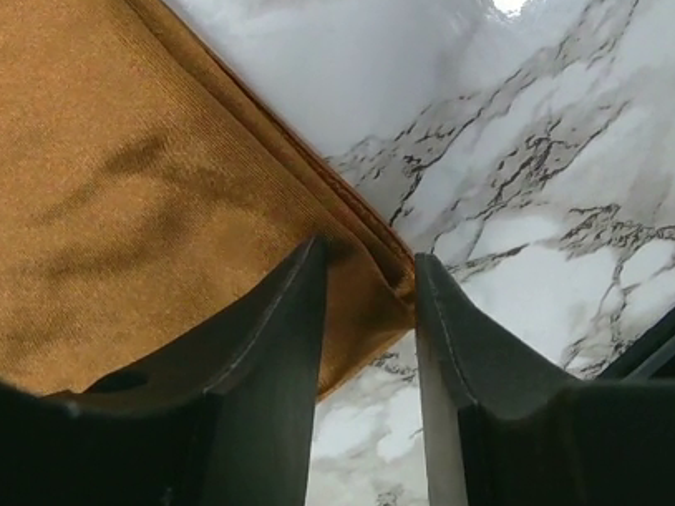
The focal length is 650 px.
Input: Where does the cloth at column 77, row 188 sit, left or right, with respect to the gripper?
Output: left
Input: Is the cloth still farther away than 0.03 m along the line the tool tip is pointing? (Y/N)
Output: N
